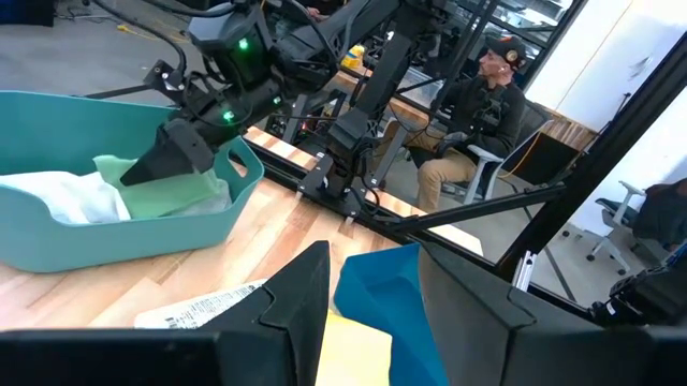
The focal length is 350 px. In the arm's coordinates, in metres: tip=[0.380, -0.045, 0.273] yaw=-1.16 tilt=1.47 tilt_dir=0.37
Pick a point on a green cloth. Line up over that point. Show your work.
Green cloth: at (158, 197)
Going straight down, the gripper lands: below the image
Error right in the image ≈ -0.167 m
Error up in the image ≈ 0.276 m
Image right, in the arm's axes = (cos(yaw), sin(yaw)) = (cos(-1.16), sin(-1.16)) = (0.399, -0.917)
Image up, in the arm's axes = (-sin(yaw), cos(yaw)) = (0.917, 0.399)
Move = error right · image right + error up · image up = -0.167 · (0.399, -0.917) + 0.276 · (0.917, 0.399) = (0.186, 0.263) m
New position = tip + move = (0.380, -0.045) + (0.186, 0.263) = (0.566, 0.218) m
Length of the move = √(0.186² + 0.263²) = 0.322 m
Lined up before the move (within 0.02 m)? 0.322 ≥ 0.02, so no
